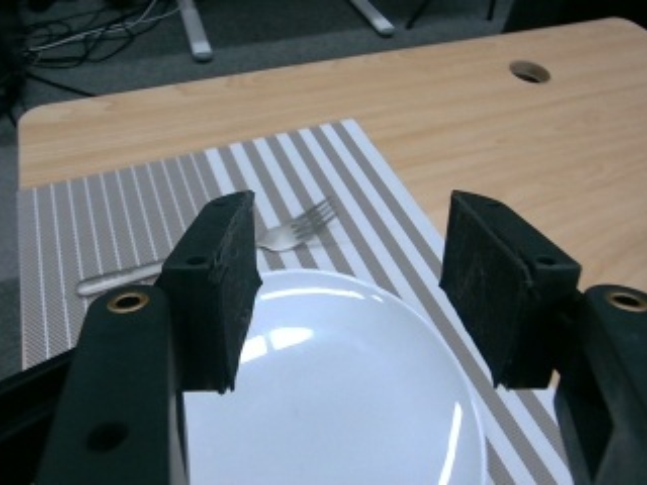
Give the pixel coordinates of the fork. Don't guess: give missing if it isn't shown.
(284, 237)
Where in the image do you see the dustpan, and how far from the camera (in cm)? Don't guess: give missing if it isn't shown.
missing
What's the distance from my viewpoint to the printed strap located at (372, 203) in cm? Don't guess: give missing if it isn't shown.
missing
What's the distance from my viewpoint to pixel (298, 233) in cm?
~34.4 cm
